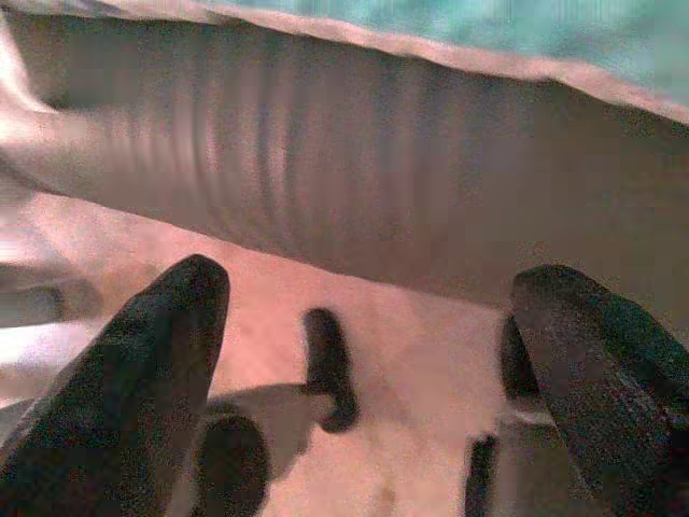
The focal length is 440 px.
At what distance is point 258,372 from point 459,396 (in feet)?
1.091

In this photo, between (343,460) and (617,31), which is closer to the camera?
(617,31)

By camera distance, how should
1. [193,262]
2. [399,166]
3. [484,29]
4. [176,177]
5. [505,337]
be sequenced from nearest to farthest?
1. [193,262]
2. [484,29]
3. [399,166]
4. [176,177]
5. [505,337]

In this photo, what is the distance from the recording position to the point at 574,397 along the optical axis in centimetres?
7.7

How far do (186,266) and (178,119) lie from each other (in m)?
0.173

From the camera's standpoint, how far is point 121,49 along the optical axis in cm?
23.9

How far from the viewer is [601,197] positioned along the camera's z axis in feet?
0.528

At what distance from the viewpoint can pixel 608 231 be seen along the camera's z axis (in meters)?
0.165

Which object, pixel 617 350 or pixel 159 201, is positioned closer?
pixel 617 350

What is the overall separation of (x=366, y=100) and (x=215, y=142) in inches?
3.47

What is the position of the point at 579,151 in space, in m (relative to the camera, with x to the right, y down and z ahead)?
(0.087, -0.038, 0.159)

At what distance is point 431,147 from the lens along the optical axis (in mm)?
180

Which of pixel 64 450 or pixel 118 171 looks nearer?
pixel 64 450

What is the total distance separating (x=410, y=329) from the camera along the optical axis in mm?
632

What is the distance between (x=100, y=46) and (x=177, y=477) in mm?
254

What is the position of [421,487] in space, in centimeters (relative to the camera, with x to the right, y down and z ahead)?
(11.5, 34.3, 63.1)

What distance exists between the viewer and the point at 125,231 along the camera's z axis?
86.7cm

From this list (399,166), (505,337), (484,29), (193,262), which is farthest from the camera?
(505,337)

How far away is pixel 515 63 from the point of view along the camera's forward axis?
0.146 m

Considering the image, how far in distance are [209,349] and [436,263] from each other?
145 millimetres

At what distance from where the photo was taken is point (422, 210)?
0.193m

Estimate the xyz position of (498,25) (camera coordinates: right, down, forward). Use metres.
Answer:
(0.051, -0.075, 0.141)

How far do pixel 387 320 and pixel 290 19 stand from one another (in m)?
0.515
